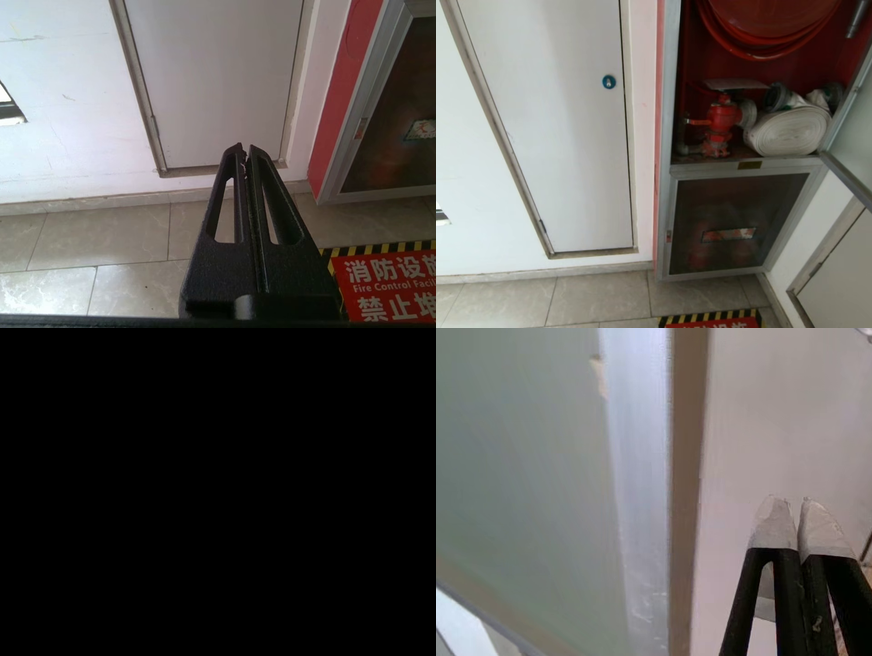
(1) Quick one: pixel (628, 339) or pixel (759, 424), which is farther out from the camera? Answer in JSON.
Solution: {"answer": "pixel (759, 424)"}
(2) Depth reading at pixel (508, 618) in mm? Answer in JSON.
Solution: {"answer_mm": 402}
(3) If you measured from the camera, would pixel (622, 391) or pixel (646, 556) be closer? Answer in JSON.
Solution: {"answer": "pixel (622, 391)"}
